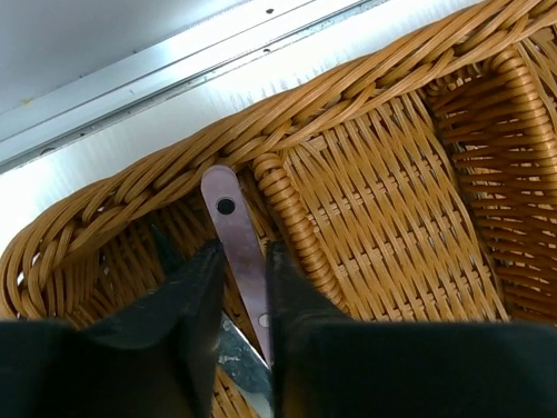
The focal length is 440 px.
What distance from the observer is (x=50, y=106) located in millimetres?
195

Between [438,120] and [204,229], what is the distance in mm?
115

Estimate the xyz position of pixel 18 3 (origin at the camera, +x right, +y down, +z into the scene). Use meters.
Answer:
(-0.110, -0.087, 0.178)

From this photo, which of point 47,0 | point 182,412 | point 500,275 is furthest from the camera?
point 500,275

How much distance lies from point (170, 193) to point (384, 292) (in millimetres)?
116

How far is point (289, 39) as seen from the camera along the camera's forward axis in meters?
0.20

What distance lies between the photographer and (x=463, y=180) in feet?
0.65

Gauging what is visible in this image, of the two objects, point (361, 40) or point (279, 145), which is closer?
point (279, 145)

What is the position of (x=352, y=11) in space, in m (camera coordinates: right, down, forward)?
(0.034, -0.091, 0.200)

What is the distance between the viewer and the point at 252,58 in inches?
7.76

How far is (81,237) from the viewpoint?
0.14 m

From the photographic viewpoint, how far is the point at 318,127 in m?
0.14

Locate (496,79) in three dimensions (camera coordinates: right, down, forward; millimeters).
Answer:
(74, -44, 150)

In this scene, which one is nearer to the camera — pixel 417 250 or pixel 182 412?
pixel 182 412

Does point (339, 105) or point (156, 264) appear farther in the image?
point (156, 264)

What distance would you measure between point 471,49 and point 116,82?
14.6 cm

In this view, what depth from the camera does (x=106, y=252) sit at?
189 millimetres

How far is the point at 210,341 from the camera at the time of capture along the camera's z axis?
0.10 m

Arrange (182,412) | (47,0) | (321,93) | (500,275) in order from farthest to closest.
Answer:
(500,275)
(47,0)
(321,93)
(182,412)

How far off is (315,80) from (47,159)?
13.2cm

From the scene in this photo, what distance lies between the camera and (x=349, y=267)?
8.00 inches

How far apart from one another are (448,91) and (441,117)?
0.01 m
